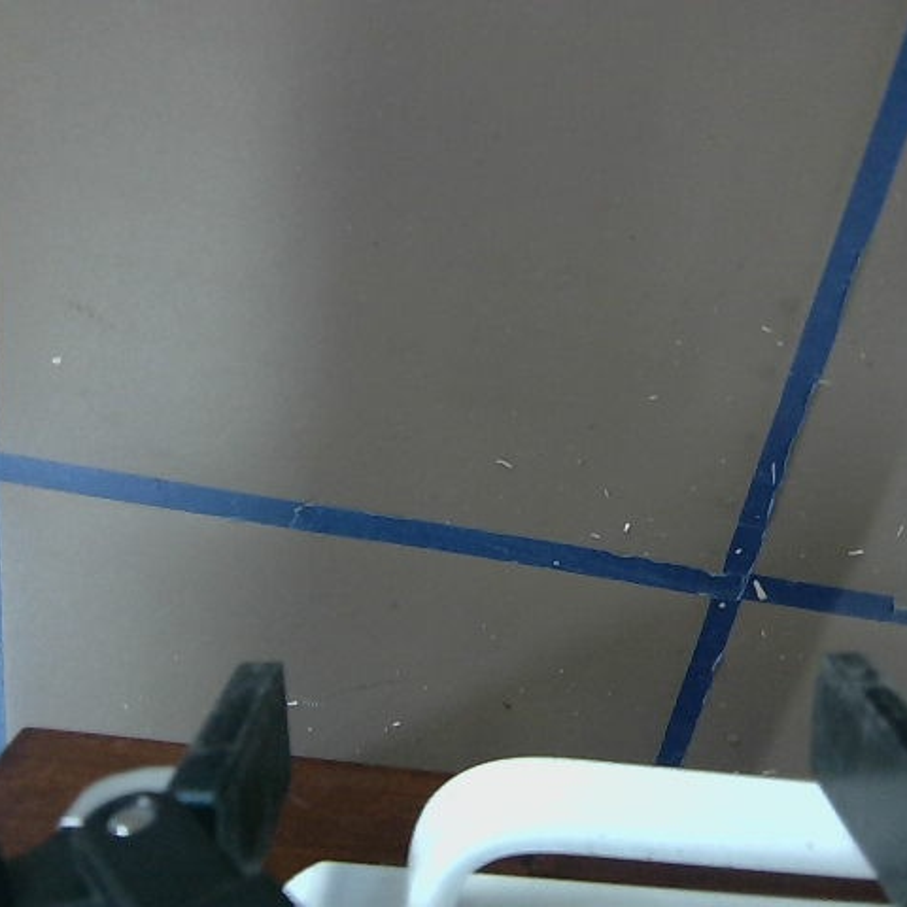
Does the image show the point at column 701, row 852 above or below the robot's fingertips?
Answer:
below
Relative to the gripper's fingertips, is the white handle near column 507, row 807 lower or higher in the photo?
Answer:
lower
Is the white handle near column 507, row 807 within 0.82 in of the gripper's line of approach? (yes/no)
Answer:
no
